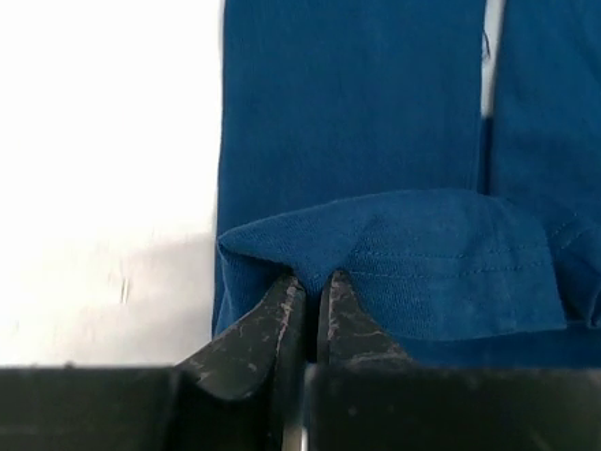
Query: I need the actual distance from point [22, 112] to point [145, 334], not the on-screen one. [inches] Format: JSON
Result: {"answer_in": 3.6}
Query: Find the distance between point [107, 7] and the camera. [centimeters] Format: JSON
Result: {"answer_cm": 19.6}
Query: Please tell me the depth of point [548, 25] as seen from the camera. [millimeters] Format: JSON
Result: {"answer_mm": 209}
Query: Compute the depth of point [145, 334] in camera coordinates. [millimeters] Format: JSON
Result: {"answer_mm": 204}
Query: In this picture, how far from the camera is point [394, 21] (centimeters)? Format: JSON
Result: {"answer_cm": 20.1}
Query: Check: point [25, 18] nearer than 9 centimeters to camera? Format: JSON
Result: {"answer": false}
